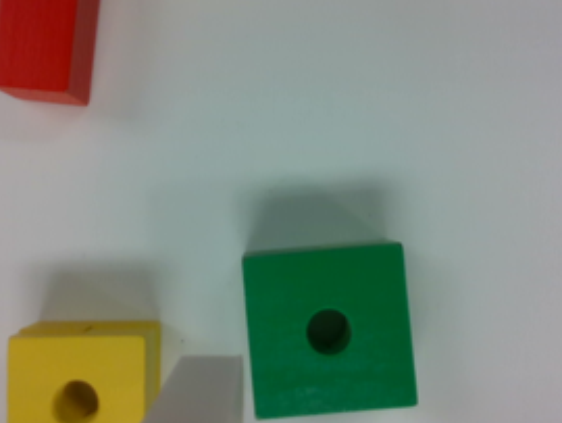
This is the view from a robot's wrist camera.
Query: Determine the distance from point <313, 59> to point <173, 236>.
[1] 8.8 cm [2] 17.9 cm [3] 12.6 cm
Result: [1]
Query: what depth is point <250, 63> at
[1] 117.6 cm [2] 25.0 cm [3] 54.3 cm
Result: [2]
Query: Quick one: depth of point <80, 399>?
[1] 11.0 cm [2] 5.2 cm [3] 23.4 cm
Result: [3]
Query: Distance of point <173, 236> from the lens?
[1] 40.8 cm [2] 24.9 cm
Result: [2]
Query: Estimate the distance that separates point <157, 19> and point <271, 113>.
[1] 13.3 cm [2] 8.8 cm [3] 5.8 cm
Result: [3]
Query: What's the 3D distance point <80, 399> to point <250, 63>?
[1] 14.1 cm [2] 7.7 cm
Result: [1]
Query: How far does point <157, 19> lie from the point of view of this shot?
[1] 25.0 cm [2] 52.7 cm [3] 110.8 cm
Result: [1]
